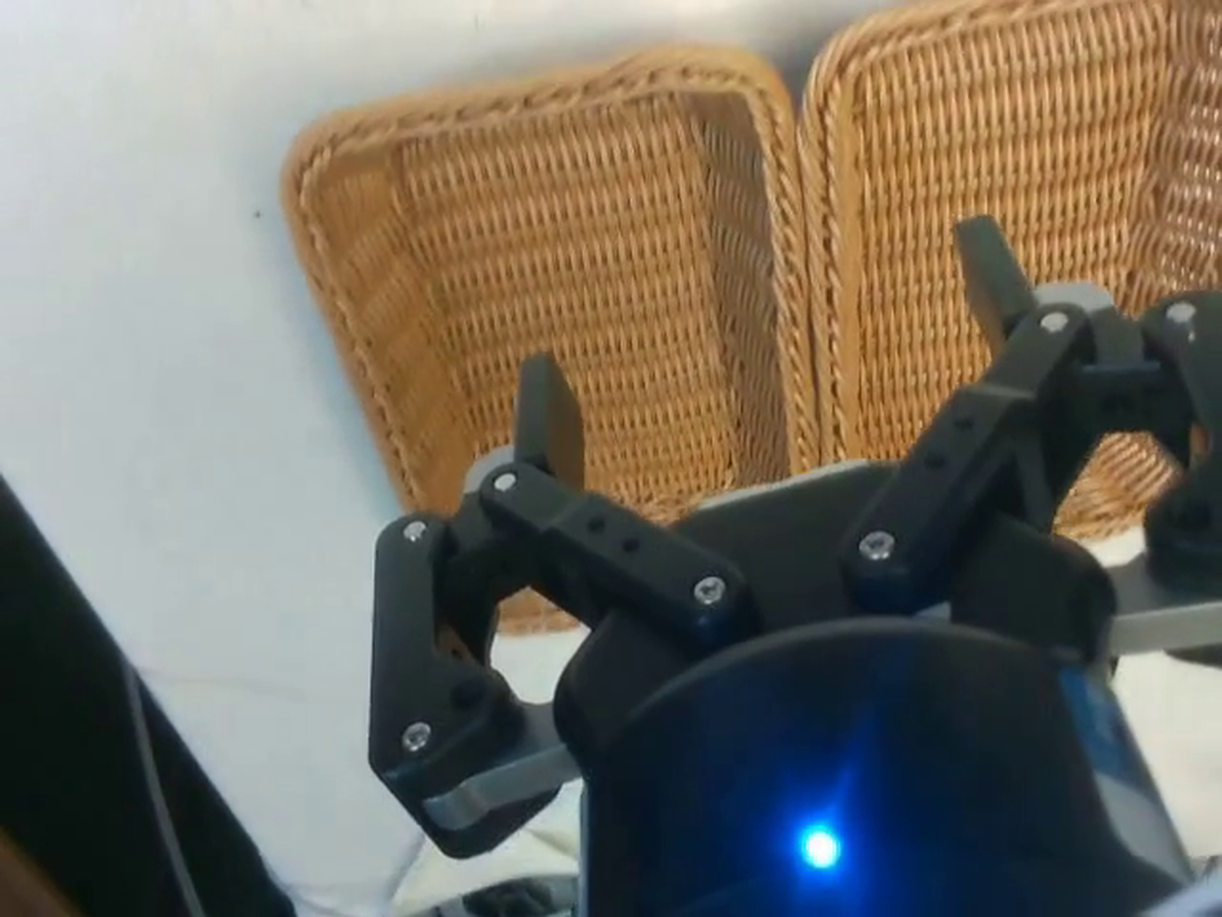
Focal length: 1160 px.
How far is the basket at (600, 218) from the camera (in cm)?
47.8
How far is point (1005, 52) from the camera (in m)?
0.469
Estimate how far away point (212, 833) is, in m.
0.853
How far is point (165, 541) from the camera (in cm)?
64.0
